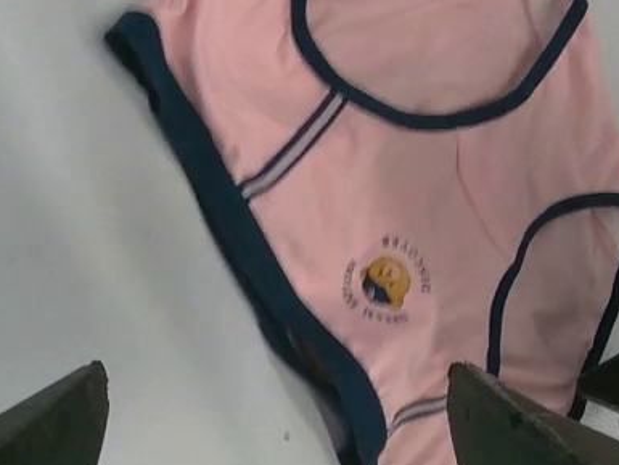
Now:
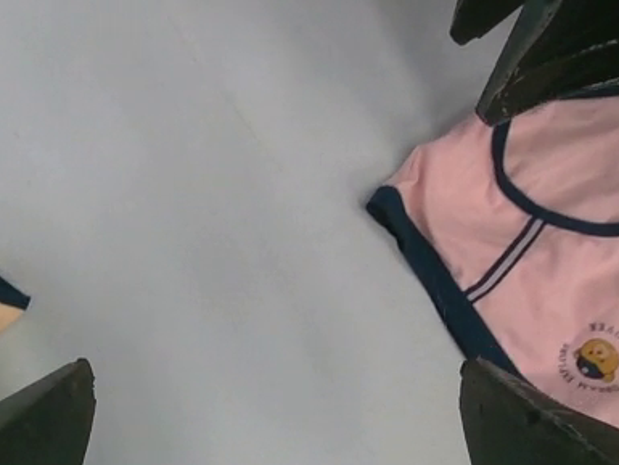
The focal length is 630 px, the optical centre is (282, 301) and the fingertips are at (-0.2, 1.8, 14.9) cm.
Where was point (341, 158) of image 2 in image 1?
out of view
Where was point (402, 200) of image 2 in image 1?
[161, 37]
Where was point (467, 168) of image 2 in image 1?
[255, 4]
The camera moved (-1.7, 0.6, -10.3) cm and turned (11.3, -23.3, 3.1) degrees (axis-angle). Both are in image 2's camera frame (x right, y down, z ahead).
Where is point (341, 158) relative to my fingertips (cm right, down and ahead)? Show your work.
Match in image 1: out of view, so can't triangulate
Estimated depth ≈ 35.0 cm
Right of the camera = (x − centre x) × depth ÷ focal length = (341 − 282) × 35.0 ÷ 630 = 3.3 cm
Down from the camera = (y − centre y) × depth ÷ focal length = (158 − 301) × 35.0 ÷ 630 = -7.9 cm
Offset = (right, down, depth) − fingertips = (3.3, -7.9, 35.0) − (-0.2, 1.8, 14.9) = (3.5, -9.7, 20.1) cm
Between the fingers? no
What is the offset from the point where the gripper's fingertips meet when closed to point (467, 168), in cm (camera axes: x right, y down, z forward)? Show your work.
Match in image 1: (255, 4)
Lens distortion: small
Corrected for the turn = (255, 4) rotated by (-11.3, 23.3, -3.1) degrees = (502, 128)
Shift in y = 128 − 168 = -40 px
Pixels from centre = 128 − 301 = -173 px
Depth = (focal length × move down − pixels from centre × move ahead) ÷ shift = (630 × 0.6 − (-173) × (-10.3)) ÷ (-40) = (378 − 1781.9) ÷ (-40) = -1403.9 ÷ (-40) = 35.1 cm
Right of the camera = (x − centre x) × depth ÷ focal length = (467 − 282) × 35.1 ÷ 630 = 10.3 cm
Down from the camera = (y − centre y) × depth ÷ focal length = (168 − 301) × 35.1 ÷ 630 = -7.4 cm
Offset = (right, down, depth) − fingertips = (10.3, -7.4, 35.1) − (-0.2, 1.8, 14.9) = (10.5, -9.2, 20.2) cm
Between the fingers? no
